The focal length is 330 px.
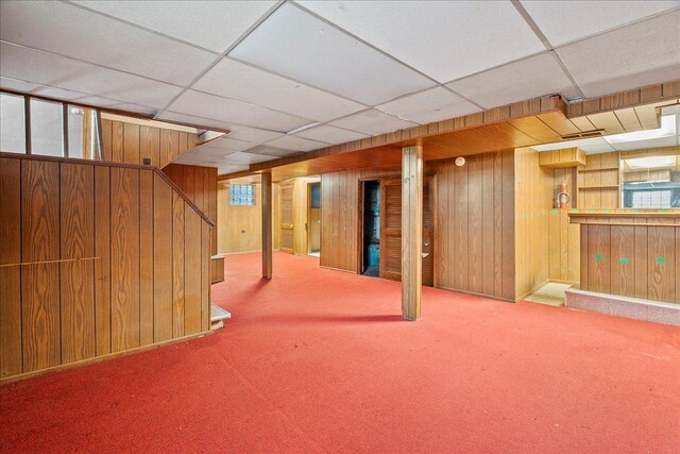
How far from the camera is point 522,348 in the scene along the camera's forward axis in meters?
3.04

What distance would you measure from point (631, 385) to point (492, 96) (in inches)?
91.8

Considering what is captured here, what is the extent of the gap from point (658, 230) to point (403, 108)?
136 inches

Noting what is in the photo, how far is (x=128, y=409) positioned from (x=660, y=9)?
3553 mm

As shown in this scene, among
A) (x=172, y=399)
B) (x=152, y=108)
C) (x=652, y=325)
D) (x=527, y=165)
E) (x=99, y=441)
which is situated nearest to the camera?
(x=99, y=441)

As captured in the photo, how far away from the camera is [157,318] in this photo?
121 inches

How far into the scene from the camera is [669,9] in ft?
4.95

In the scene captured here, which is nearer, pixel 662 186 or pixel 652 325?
pixel 652 325

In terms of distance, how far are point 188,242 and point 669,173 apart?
8.32 metres

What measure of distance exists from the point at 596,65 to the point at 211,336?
379cm

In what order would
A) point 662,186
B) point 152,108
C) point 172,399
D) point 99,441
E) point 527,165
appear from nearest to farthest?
point 99,441 < point 172,399 < point 152,108 < point 527,165 < point 662,186

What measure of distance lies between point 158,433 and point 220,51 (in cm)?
218

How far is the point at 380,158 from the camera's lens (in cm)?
487

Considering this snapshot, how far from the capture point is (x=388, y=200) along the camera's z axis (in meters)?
6.11

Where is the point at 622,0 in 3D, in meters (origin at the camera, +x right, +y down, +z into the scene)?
(1.22, -0.98, 1.44)

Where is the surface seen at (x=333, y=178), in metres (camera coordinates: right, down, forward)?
(-0.15, -1.06, 7.25)

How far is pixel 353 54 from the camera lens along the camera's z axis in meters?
1.93

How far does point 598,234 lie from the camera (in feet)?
14.0

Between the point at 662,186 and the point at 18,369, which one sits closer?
the point at 18,369

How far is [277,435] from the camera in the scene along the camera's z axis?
1854 millimetres

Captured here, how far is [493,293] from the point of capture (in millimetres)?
4773

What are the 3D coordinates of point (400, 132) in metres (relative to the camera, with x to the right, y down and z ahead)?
(0.65, -1.03, 3.63)

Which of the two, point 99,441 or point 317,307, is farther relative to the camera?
point 317,307
